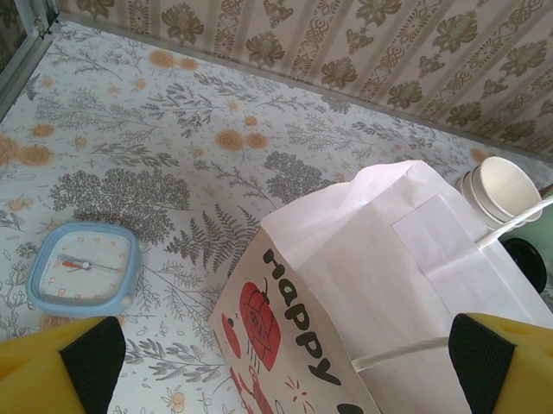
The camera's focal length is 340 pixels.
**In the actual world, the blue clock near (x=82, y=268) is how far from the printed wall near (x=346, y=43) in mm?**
approx. 516 mm

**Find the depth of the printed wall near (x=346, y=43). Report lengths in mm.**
approx. 567 mm

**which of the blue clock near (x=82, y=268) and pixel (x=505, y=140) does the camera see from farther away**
pixel (x=505, y=140)

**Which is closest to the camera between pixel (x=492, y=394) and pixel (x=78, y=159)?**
pixel (x=492, y=394)

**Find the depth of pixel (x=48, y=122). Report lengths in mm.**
approx. 424 mm

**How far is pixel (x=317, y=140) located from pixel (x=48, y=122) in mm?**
approx. 378 mm

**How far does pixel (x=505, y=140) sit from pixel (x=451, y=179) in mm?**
approx. 254 mm

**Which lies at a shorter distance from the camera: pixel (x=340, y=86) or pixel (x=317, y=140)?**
pixel (x=317, y=140)

